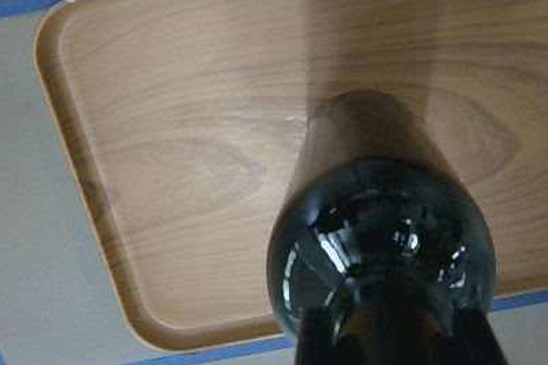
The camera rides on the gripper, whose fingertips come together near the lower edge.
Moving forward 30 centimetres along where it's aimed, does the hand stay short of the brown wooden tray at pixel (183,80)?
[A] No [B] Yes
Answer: A
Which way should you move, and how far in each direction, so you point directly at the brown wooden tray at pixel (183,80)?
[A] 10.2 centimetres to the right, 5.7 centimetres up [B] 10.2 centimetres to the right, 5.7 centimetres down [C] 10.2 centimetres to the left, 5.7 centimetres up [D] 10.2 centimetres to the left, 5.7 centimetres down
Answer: C
